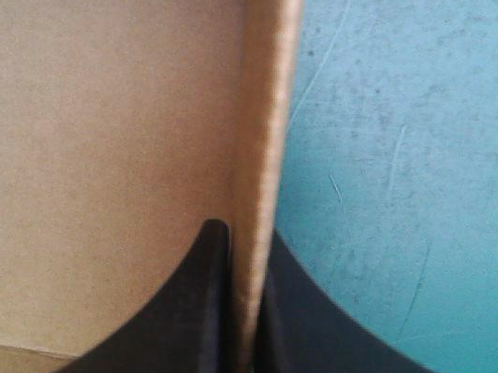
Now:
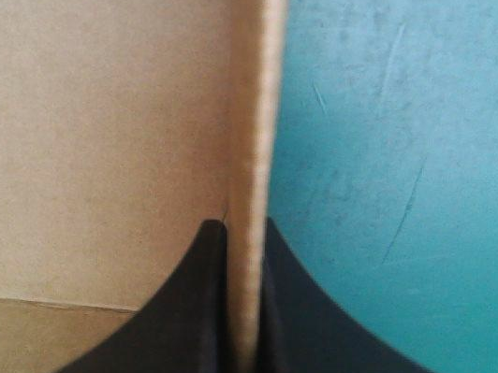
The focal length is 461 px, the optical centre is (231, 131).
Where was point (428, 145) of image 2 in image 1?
[432, 229]
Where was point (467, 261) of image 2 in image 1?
[475, 337]
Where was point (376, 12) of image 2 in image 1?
[381, 116]
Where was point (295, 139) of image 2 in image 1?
[315, 223]
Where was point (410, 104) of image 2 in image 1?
[414, 193]
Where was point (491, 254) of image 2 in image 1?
[496, 331]
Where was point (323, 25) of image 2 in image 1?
[337, 126]
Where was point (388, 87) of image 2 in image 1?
[395, 178]
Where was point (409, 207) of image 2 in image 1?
[419, 286]
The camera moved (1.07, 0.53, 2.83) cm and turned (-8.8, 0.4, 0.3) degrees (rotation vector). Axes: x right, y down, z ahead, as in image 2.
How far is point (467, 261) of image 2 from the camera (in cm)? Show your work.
Match in image 1: (475, 337)
Lens distortion: small
With the camera's turn undone = (475, 337) rotated by (8.8, -0.4, -0.3) degrees = (459, 255)
Shift in x = 459 − 467 = -8 px, too small to triangulate
Depth by eye ≈ 18.1 cm
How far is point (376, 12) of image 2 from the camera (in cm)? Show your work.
Match in image 1: (381, 116)
Lens distortion: small
With the camera's turn undone = (381, 116) rotated by (8.8, -0.4, -0.3) degrees = (380, 44)
Shift in y = 44 − 12 = 32 px
Pixels from centre = 44 − 131 = -87 px
Depth = (focal length × move down − pixels from centre × move ahead) / shift = (461 × 0.53 − (-87) × 2.83) / 32 = (244.33 − (-246.21)) / 32 = 490.54 / 32 = 15.3 cm
